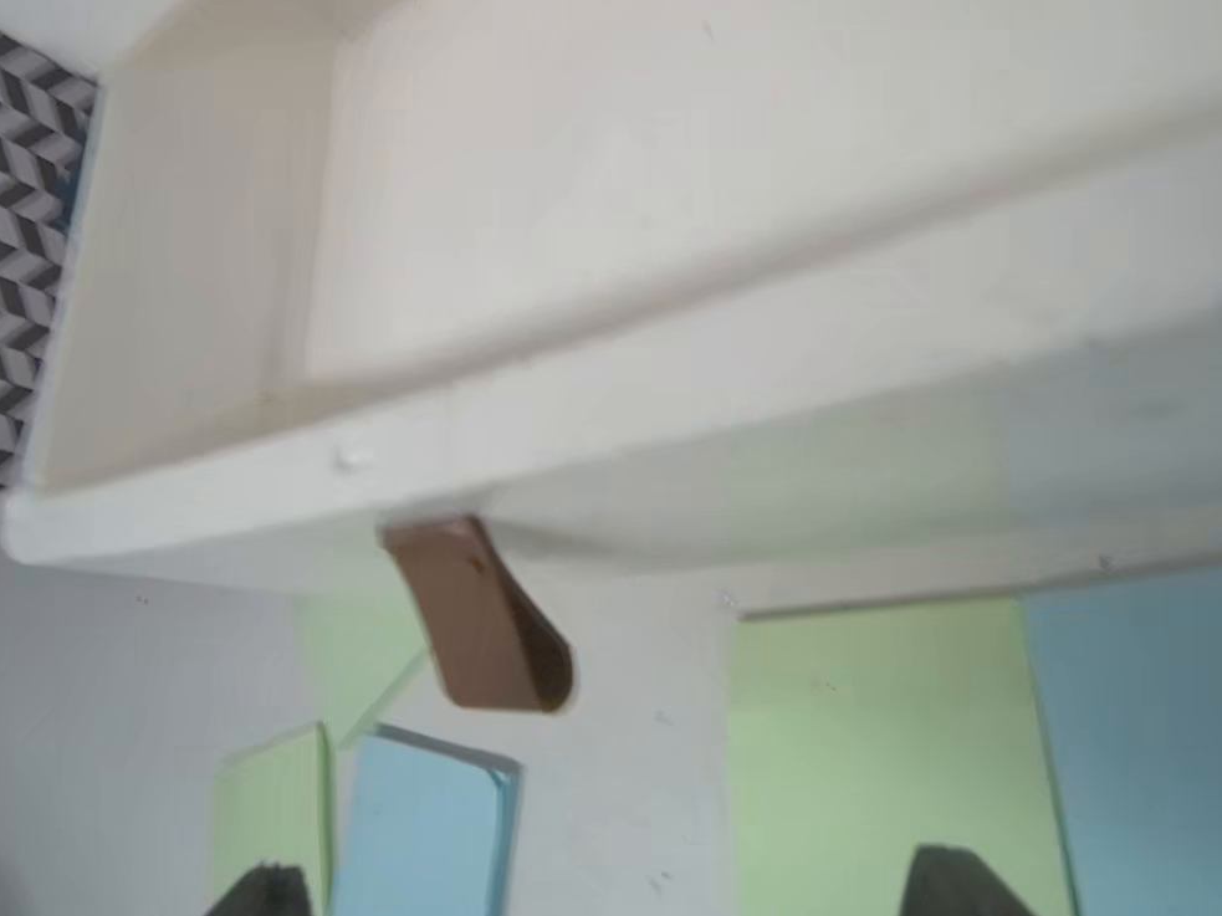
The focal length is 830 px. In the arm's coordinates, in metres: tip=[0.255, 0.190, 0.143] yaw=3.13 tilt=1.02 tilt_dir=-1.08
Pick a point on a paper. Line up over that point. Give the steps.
Paper: pixel (885, 753)
Where the gripper would land: (906, 827)
Gap right in the image ≈ -0.003 m
Gap up in the image ≈ 0.015 m
Image right, in the arm's axes = (cos(yaw), sin(yaw)) = (cos(3.13), sin(3.13)) = (-1.000, 0.012)
Image up, in the arm's axes = (-sin(yaw), cos(yaw)) = (-0.012, -1.000)
Move = gap right * image right + gap up * image up = -0.003 * (-1.000, 0.012) + 0.015 * (-0.012, -1.000) = (0.003, -0.015) m
Target = tip + move = (0.255, 0.190) + (0.003, -0.015) = (0.258, 0.175) m
Length of the move = sqrt(0.003^2 + (-0.015)^2) = 0.015 m
Lined up to begin with (within 0.02 m)? 0.015 < 0.02, so yes
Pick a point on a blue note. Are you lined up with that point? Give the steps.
Blue note: pixel (422, 883)
Where the gripper would land: (906, 827)
Gap right in the image ≈ -0.156 m
Gap up in the image ≈ -0.023 m
Image right, in the arm's axes = (cos(yaw), sin(yaw)) = (cos(3.13), sin(3.13)) = (-1.000, 0.012)
Image up, in the arm's axes = (-sin(yaw), cos(yaw)) = (-0.012, -1.000)
Move = gap right * image right + gap up * image up = -0.156 * (-1.000, 0.012) + (-0.023) * (-0.012, -1.000) = (0.156, 0.021) m
Target = tip + move = (0.255, 0.190) + (0.156, 0.021) = (0.411, 0.211) m
Length of the move = sqrt(0.156^2 + 0.021^2) = 0.157 m
Lined up (within 0.02 m)? 0.157 >= 0.02, so no
